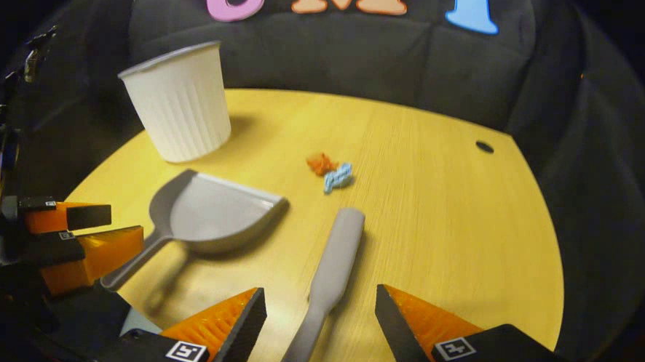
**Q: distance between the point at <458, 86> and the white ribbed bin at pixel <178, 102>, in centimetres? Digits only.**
69.5

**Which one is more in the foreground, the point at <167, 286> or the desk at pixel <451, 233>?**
point at <167, 286>

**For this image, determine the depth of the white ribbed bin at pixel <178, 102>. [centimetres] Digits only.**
31.8

